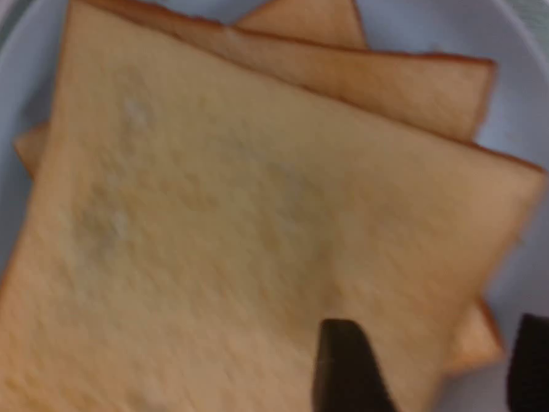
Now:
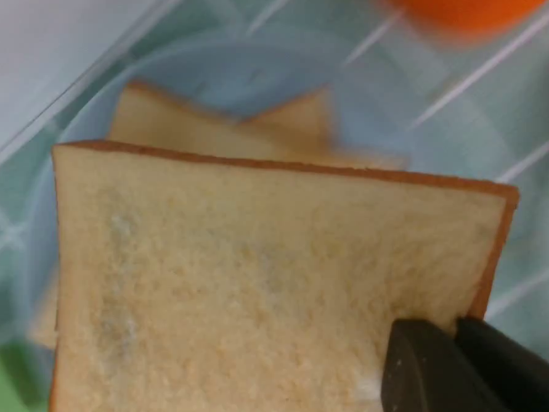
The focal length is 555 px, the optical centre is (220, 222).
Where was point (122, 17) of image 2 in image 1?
out of view
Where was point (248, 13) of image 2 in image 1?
out of view
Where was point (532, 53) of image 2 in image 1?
out of view
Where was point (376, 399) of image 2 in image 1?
moved
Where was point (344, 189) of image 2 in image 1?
moved
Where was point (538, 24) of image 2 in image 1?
out of view
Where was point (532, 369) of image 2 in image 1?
on the gripper
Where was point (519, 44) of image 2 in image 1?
out of view
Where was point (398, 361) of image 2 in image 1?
on the gripper
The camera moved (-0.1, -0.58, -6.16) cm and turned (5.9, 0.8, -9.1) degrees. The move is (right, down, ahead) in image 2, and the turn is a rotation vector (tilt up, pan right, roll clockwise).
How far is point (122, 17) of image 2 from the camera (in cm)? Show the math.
Same point in image 1: out of view, so can't triangulate
Depth by eye ≈ 26.7 cm
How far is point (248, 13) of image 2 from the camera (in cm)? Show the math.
Same point in image 1: out of view, so can't triangulate
Depth by eye ≈ 26.1 cm
